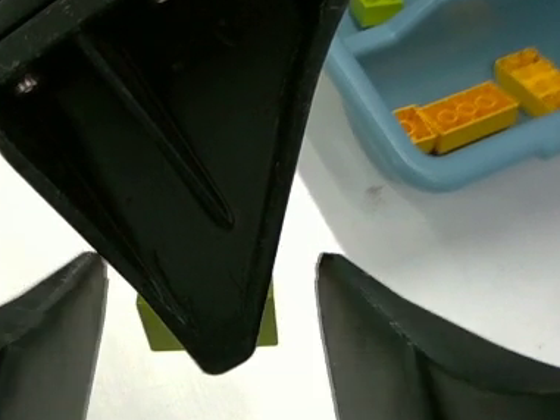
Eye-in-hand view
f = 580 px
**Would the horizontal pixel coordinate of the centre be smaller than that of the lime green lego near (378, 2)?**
yes

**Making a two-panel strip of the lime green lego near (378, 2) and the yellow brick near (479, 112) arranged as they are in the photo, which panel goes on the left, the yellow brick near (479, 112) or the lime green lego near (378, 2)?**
the lime green lego

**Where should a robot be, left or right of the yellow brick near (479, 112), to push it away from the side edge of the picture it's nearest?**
right

